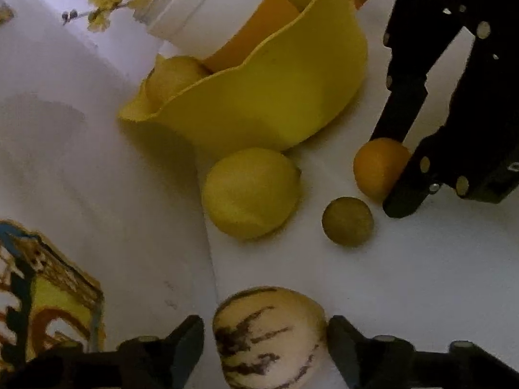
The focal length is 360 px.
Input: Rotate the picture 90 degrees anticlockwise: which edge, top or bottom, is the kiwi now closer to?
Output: Top
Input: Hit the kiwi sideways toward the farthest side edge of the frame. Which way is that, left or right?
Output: Left
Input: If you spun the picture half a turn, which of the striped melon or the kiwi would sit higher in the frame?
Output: The striped melon
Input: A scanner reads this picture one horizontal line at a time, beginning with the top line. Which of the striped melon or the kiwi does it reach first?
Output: The kiwi
